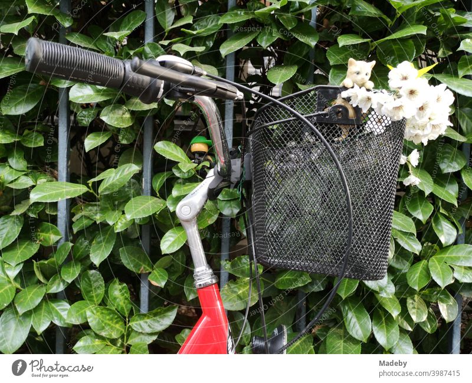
From this photo, how wide is the white cat figurine, in cm? A rough figure will do. Tell me briefly.
About 5 cm, judging by the image.
What's the black handlebar grip seen at (x=89, y=69)'s width, in cm? A rough figure will do. Tell me briefly.
3 cm wide.
Tell me the actual length of the black handlebar grip seen at (x=89, y=69). Report lengths in cm. A rough figure will do. Tell me briefly.
Maybe 14 cm.
How far are the white cat figurine seen at (x=359, y=74) and the black handlebar grip seen at (x=89, y=69) from each other, in cm? A rough figure will do. Answer in a sentence.
My estimate is 31 cm.
